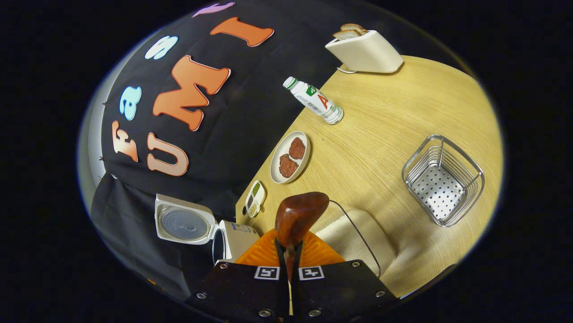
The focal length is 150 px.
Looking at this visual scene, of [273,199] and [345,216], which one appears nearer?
[345,216]

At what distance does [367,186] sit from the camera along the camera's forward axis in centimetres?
25.7

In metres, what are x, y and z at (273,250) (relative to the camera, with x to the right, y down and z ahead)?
(-0.010, 0.073, 0.089)

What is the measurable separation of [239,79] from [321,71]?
15.99 inches

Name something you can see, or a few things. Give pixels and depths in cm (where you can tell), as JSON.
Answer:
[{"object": "small condiment dish", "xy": [254, 197], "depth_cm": 64.3}, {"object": "white bottle", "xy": [315, 101], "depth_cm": 34.0}, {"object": "open rice cooker", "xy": [188, 224], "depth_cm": 38.4}, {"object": "chopstick holder", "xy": [442, 179]}, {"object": "wooden spoon", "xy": [299, 216], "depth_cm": 8.2}]

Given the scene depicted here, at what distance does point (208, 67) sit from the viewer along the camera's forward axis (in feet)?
1.370

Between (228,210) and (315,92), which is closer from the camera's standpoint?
(315,92)

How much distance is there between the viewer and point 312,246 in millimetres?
97

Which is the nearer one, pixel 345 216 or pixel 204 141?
pixel 345 216

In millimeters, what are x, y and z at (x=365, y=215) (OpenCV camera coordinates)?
(143, 103, 217)

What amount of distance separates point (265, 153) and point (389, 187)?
687mm

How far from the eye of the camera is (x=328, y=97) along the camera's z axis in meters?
0.505

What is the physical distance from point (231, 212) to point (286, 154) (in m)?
0.872

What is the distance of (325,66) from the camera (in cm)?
54.1

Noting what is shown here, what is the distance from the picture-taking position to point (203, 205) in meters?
0.958

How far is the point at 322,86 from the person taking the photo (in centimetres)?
61.9

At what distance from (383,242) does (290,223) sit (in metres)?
0.206

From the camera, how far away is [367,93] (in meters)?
0.339
